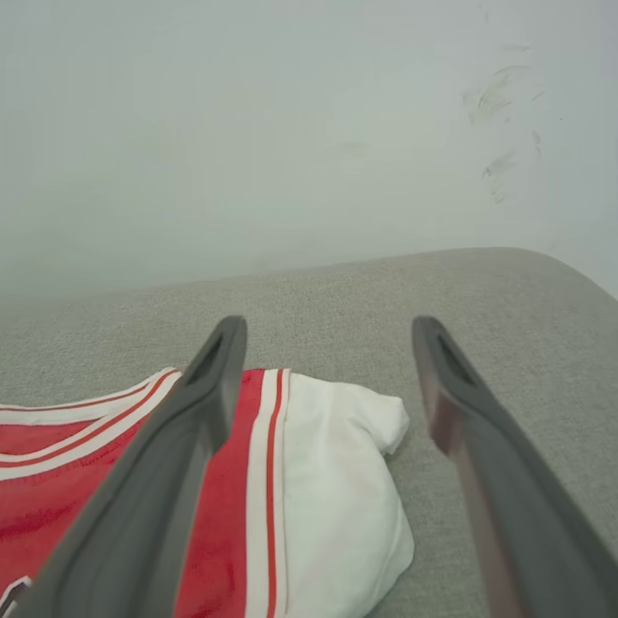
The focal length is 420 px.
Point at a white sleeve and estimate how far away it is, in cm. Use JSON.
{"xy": [346, 524], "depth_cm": 19.1}
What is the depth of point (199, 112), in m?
0.492
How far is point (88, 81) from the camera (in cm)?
46.1
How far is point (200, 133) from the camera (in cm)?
50.5
